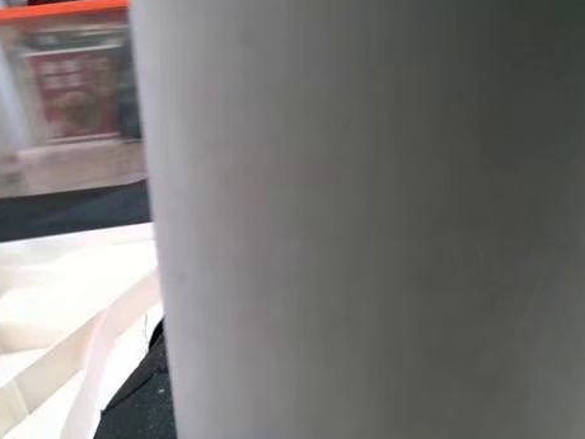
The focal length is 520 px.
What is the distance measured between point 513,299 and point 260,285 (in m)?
0.02

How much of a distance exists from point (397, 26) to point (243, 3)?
0.01 m

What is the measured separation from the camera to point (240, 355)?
0.169ft

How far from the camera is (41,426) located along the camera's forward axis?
0.30m

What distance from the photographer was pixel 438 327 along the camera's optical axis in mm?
46

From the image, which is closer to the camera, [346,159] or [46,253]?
[346,159]

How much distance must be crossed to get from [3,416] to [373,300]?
1.106 feet

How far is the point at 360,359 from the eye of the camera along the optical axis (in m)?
0.05

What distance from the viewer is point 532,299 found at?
0.05 m

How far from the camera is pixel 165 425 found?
0.213 ft

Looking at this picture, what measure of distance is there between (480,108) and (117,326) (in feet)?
1.26

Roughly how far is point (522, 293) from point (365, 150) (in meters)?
0.02

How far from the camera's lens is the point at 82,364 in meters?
0.35

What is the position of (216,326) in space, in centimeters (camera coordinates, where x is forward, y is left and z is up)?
(5.2, 0.8, -1.1)

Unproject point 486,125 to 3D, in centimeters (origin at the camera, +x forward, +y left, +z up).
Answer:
(4.1, -1.5, 0.7)

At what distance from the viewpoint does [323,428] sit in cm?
5.1

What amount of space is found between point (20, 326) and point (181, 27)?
41.2 centimetres

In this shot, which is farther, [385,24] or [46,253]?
[46,253]

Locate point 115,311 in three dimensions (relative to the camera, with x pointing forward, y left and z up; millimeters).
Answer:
(393, 139, -71)

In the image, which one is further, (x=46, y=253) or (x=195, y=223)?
(x=46, y=253)

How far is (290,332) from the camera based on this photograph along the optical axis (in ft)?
0.16
